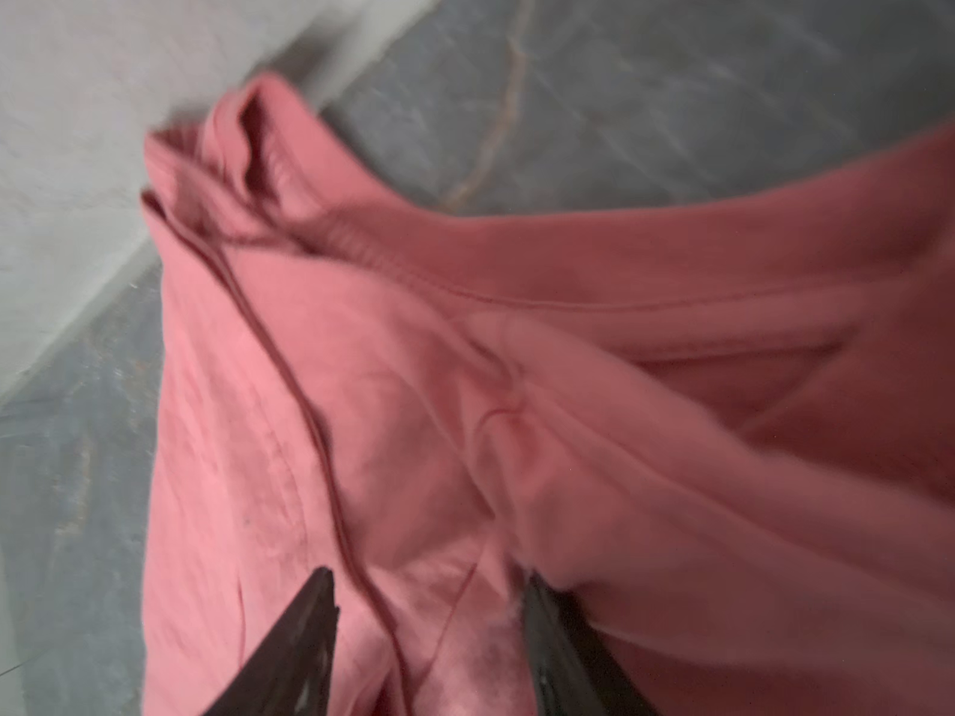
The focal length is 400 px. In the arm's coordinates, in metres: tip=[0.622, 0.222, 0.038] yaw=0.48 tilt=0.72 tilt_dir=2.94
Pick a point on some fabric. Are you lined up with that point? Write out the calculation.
Fabric: at (823, 312)
Spot straight below the gripper: (448, 569)
Offset right in the picture ≈ 0.068 m
Offset up in the picture ≈ 0.058 m
Picture right, in the arm's axes = (cos(yaw), sin(yaw)) = (cos(0.48), sin(0.48)) = (0.887, 0.462)
Picture up, in the arm's axes = (-sin(yaw), cos(yaw)) = (-0.462, 0.887)
Move = offset right * picture right + offset up * picture up = 0.068 * (0.887, 0.462) + 0.058 * (-0.462, 0.887) = (0.034, 0.083) m
Goal = tip + move = (0.622, 0.222) + (0.034, 0.083) = (0.656, 0.305) m
Length of the move = sqrt(0.034^2 + 0.083^2) = 0.090 m
Lined up (within 0.02 m)? 0.090 >= 0.02, so no
